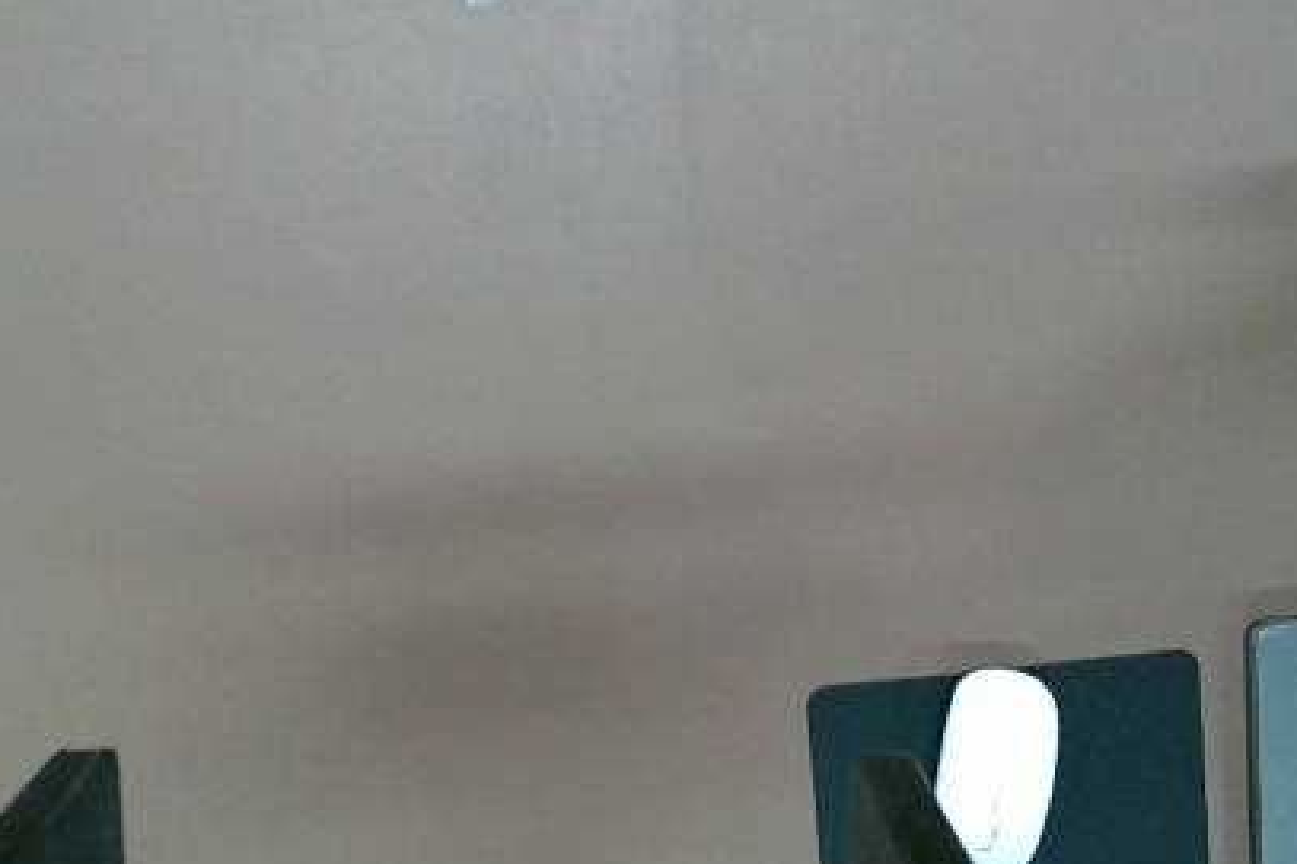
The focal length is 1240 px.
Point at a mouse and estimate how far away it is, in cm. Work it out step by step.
Position in the image: (995, 763)
Endpoints: (937, 762), (1053, 782)
Span in the image = √((1053 - 937)² + (782 - 762)²) = 118 px
Actual span ≈ 6.2 cm
Distance = focal length · actual span / span in the image = 1240 · 6.2 / 118 = 65.2 cm
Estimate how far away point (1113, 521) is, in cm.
63.8
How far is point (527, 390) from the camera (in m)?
0.631
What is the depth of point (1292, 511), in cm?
63.7
